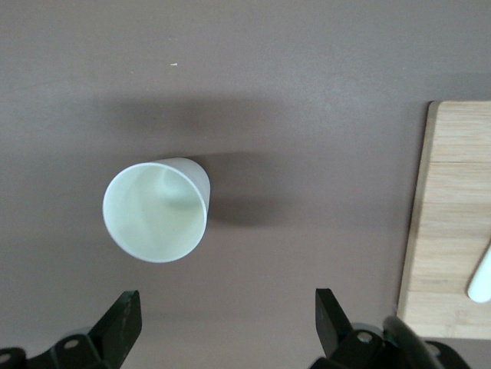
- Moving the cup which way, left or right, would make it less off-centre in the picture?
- right
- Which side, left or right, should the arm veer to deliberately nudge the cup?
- left
